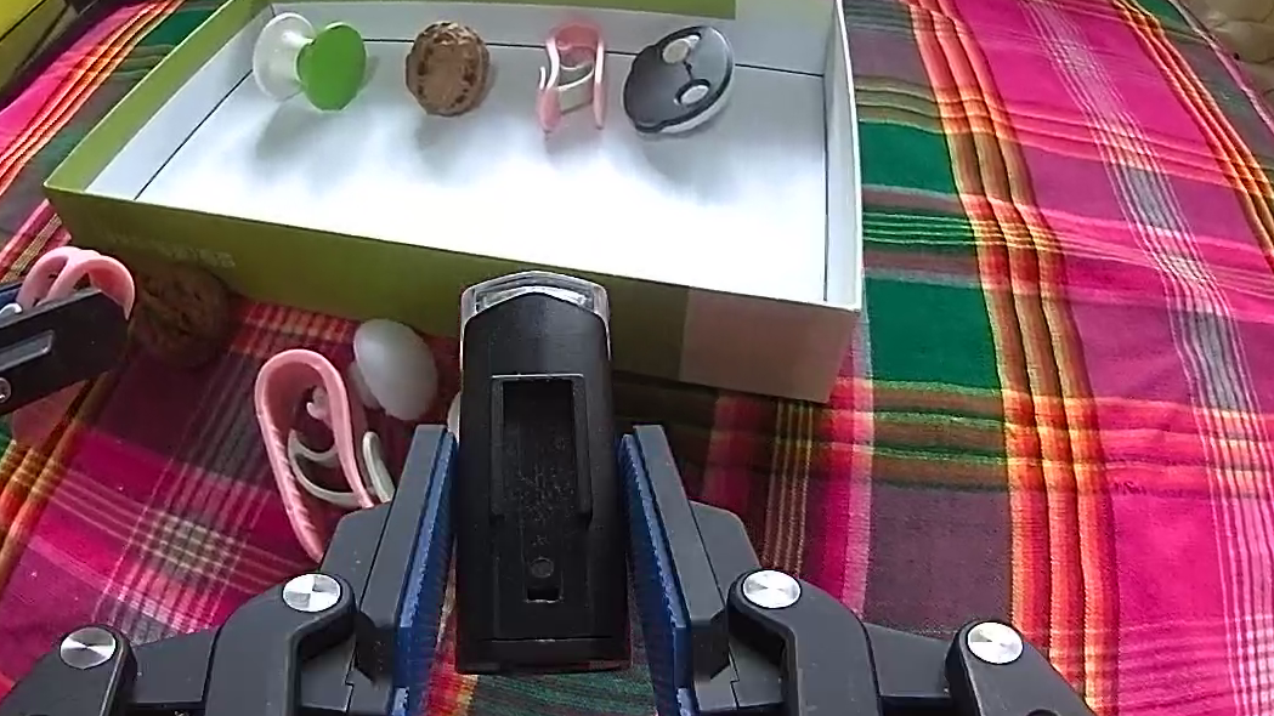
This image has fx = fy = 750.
the white ball near (397, 376) breadth ... 1.9 centimeters
distance between the white ball near (397, 376) and the pink clip near (572, 69) ... 13.5 centimeters
